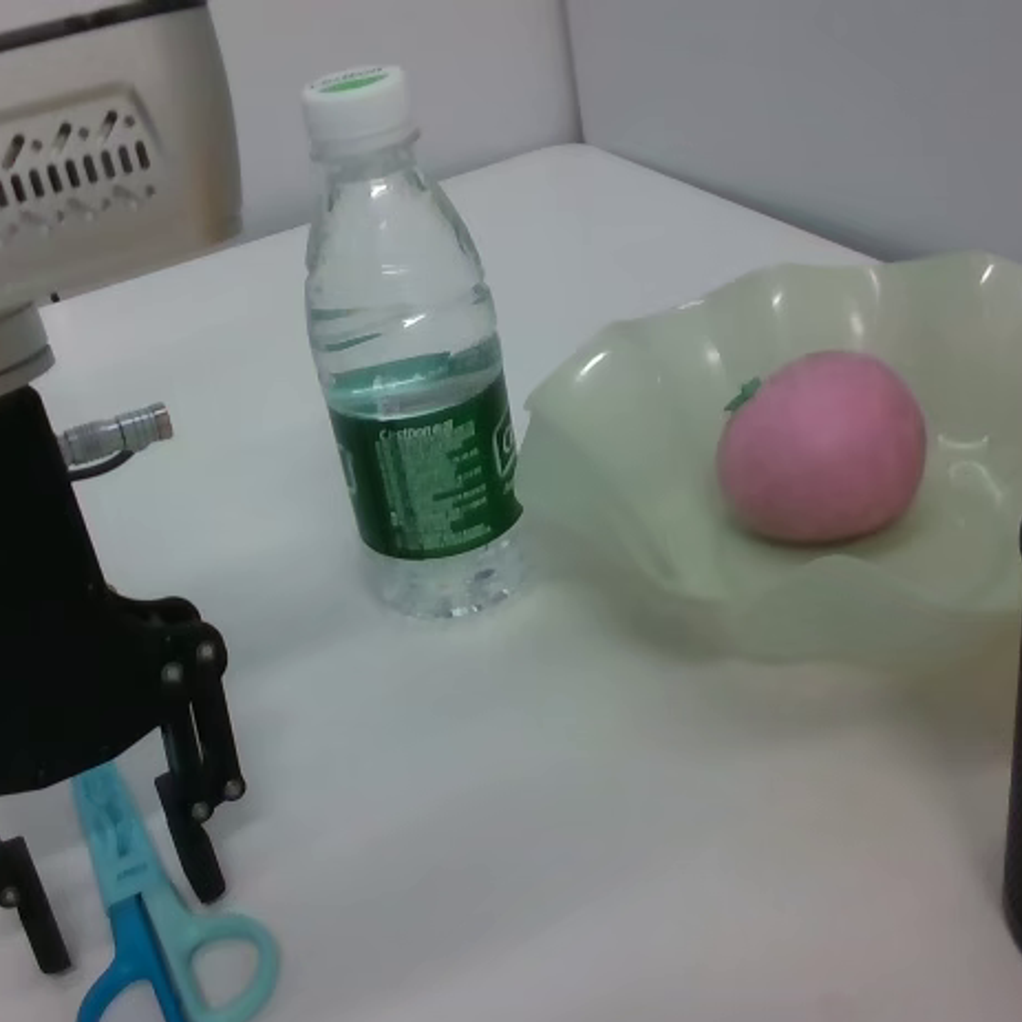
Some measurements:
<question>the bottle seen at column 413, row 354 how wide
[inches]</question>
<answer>2.3 inches</answer>
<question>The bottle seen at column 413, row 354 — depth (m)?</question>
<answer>0.406 metres</answer>
